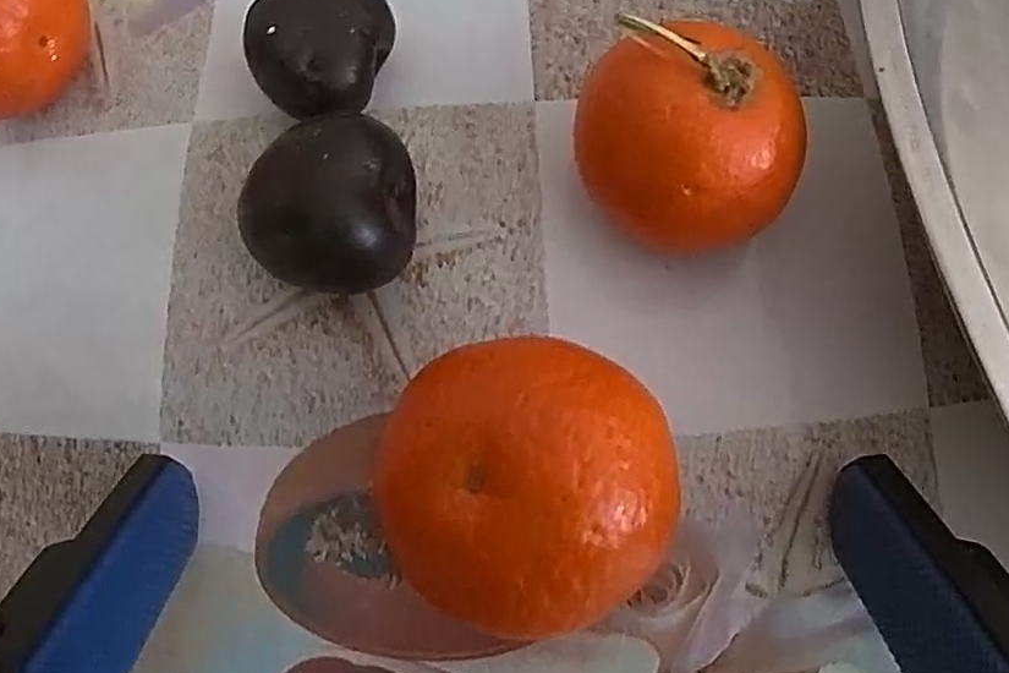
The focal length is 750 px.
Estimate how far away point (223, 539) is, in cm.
11.0
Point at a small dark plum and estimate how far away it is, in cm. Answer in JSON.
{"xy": [317, 38], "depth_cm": 12.1}
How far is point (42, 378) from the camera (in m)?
0.120
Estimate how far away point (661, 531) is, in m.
0.086
